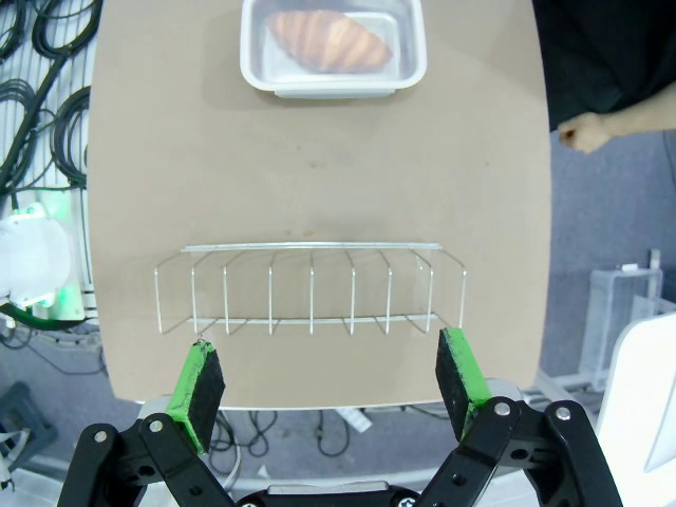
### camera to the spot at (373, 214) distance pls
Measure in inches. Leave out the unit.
17.2

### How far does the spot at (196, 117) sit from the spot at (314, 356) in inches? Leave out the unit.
12.8

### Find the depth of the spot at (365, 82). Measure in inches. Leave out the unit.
15.6

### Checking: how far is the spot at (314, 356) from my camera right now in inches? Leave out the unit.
17.7

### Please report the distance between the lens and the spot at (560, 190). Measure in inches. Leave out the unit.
51.9

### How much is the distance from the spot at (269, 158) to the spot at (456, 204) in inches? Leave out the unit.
8.9

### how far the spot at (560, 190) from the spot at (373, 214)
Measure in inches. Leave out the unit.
48.1

